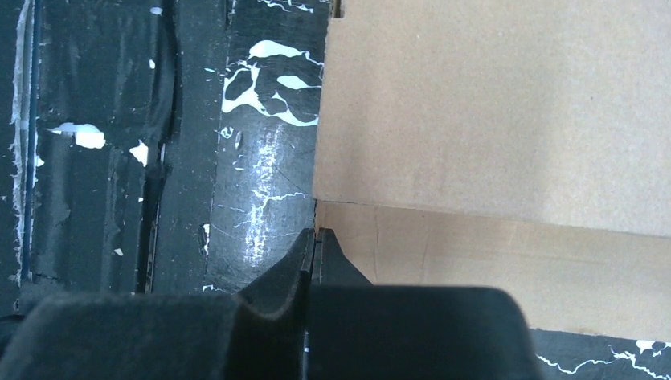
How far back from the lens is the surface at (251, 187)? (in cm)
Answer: Roughly 18.4 cm
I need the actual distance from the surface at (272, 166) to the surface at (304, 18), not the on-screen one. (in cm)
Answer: Roughly 7.7 cm
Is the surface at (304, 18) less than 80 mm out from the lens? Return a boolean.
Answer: False
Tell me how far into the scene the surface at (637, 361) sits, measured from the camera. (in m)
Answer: Roughly 0.188 m
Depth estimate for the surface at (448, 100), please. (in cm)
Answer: Roughly 11.4 cm
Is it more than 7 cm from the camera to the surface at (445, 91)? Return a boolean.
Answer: True
